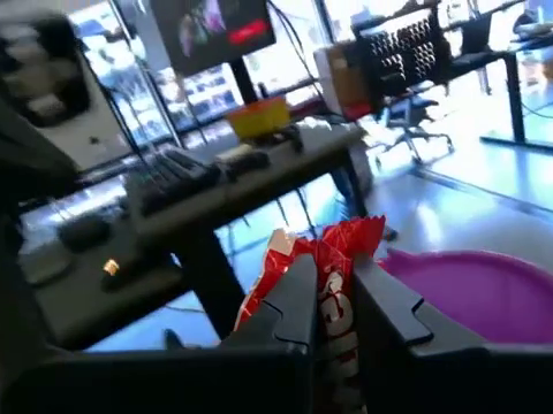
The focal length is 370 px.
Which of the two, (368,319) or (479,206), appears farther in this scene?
(479,206)

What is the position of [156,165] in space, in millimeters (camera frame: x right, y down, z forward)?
(-277, -97, 885)

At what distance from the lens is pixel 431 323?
0.210ft

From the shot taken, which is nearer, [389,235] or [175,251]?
[175,251]

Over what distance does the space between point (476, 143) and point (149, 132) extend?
2.704 metres

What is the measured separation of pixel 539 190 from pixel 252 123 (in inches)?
77.29

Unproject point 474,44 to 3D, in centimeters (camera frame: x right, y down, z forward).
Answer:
(128.5, -106.1, 232.9)

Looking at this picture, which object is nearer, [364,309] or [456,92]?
[364,309]

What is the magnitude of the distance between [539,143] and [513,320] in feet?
9.564

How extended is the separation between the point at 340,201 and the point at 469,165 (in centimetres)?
103.9

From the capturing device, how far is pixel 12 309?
0.337 m

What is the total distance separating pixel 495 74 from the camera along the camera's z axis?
3511 mm

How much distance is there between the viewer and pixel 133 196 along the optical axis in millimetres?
767

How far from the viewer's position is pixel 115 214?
0.998m

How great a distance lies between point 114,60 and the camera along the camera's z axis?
2860mm

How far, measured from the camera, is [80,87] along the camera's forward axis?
21.8cm

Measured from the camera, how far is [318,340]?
9.3 centimetres
